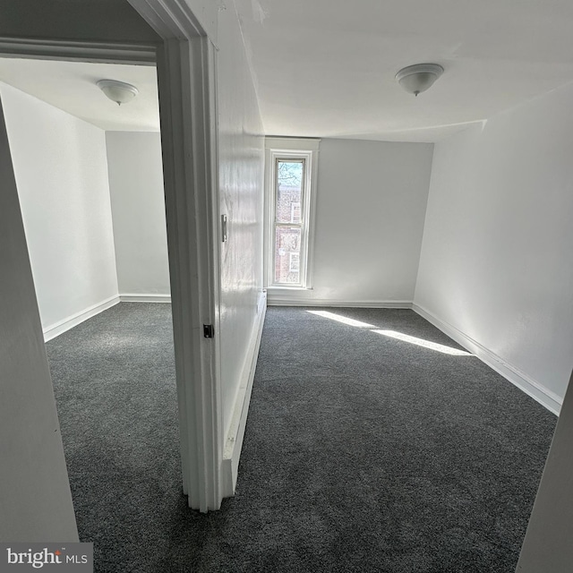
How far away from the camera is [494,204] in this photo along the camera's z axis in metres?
2.78

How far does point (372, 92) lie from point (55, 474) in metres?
2.78

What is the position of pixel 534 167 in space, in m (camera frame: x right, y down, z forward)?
(1.91, -0.91, 2.34)

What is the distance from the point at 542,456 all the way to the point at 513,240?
1.63m

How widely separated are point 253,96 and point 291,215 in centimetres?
205

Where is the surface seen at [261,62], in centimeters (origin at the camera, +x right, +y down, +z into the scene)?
(-15, -139, 189)

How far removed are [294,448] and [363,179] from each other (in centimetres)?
339

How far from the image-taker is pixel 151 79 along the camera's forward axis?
88.4 inches

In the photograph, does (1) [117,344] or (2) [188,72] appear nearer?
(2) [188,72]

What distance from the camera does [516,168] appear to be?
2533 millimetres

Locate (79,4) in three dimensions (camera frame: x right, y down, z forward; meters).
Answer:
(-0.67, -0.91, 0.99)

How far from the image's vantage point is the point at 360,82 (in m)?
2.15

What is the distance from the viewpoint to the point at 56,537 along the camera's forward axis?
68 cm

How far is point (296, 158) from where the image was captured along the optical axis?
160 inches

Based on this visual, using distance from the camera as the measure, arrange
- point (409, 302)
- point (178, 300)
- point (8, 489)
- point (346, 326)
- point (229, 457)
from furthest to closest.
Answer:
point (409, 302) > point (346, 326) > point (229, 457) > point (178, 300) > point (8, 489)

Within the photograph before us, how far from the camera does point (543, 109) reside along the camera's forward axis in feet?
7.48

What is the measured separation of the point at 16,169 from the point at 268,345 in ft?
8.93

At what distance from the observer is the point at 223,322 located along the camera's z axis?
134cm

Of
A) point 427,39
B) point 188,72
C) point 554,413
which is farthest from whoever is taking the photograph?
point 554,413

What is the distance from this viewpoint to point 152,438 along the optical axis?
1.78 m

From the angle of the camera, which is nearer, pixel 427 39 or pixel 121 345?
pixel 427 39

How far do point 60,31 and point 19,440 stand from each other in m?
1.24

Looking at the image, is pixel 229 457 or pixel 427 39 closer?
pixel 229 457
